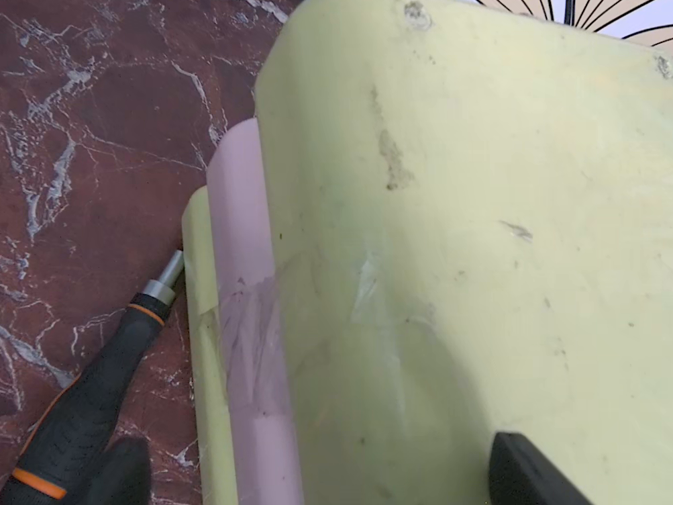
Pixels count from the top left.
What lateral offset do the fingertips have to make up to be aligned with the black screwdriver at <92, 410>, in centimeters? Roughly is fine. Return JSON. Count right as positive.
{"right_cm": -12}
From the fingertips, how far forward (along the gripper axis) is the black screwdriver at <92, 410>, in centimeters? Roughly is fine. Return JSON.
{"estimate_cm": 10}
